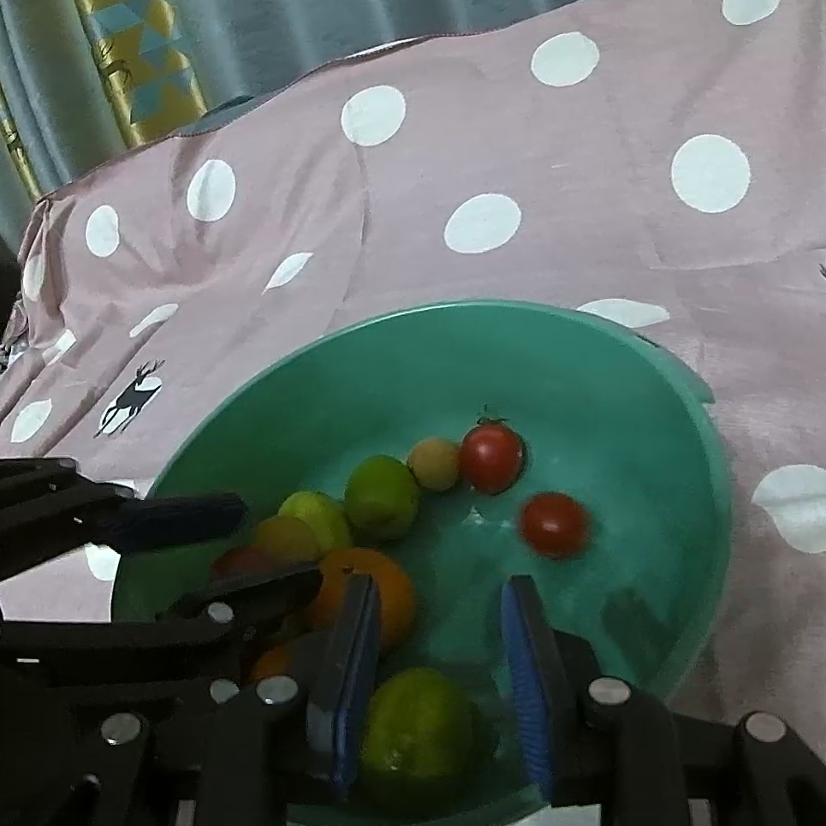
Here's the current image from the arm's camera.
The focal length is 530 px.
Q: Would a 5.5 centimetres slot accommodate the small red tomato at (x=553, y=523) widthwise? (Y/N)
A: Y
Q: From this vantage point, how far off is the green bowl at (x=615, y=427)? No need to be exact.
A: 20 centimetres
